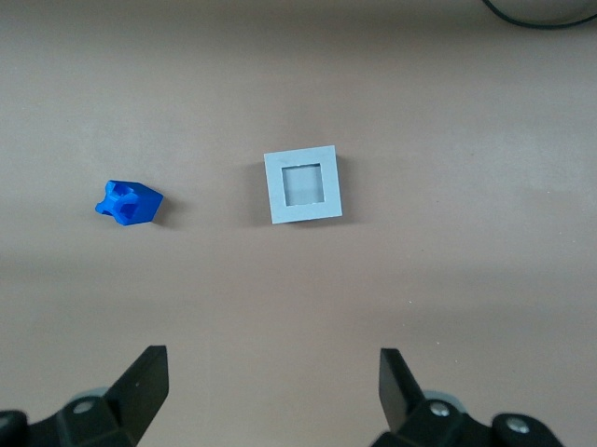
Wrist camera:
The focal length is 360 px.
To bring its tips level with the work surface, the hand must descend 390 mm.
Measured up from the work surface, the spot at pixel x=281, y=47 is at 0 mm.
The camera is 540 mm above the work surface.
